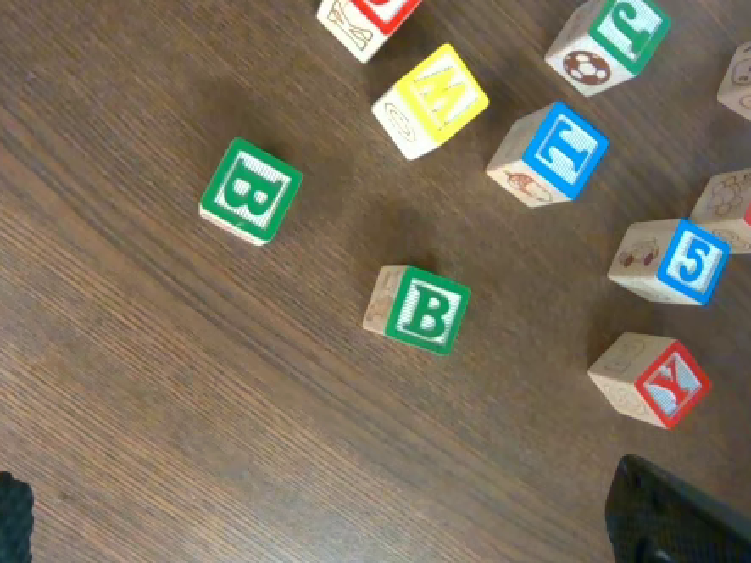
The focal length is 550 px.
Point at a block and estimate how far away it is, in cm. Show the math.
Pixel: (434, 100)
Edge pixels: (389, 137), (469, 73)
Size in the image = √((469 − 389)² + (137 − 73)²) = 102 px
Actual size ≈ 4.0 cm
Depth = focal length × actual size / size in the image = 550 × 4.0 / 102 = 21.6 cm
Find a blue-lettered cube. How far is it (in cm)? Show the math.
Pixel: (668, 263)
Edge pixels: (651, 301), (688, 223)
Size in the image = √((688 − 651)² + (301 − 223)²) = 86 px
Actual size ≈ 3.9 cm
Depth = focal length × actual size / size in the image = 550 × 3.9 / 86 = 24.9 cm
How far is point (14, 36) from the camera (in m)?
0.22
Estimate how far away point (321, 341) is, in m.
0.24
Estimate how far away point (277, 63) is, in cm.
23.5
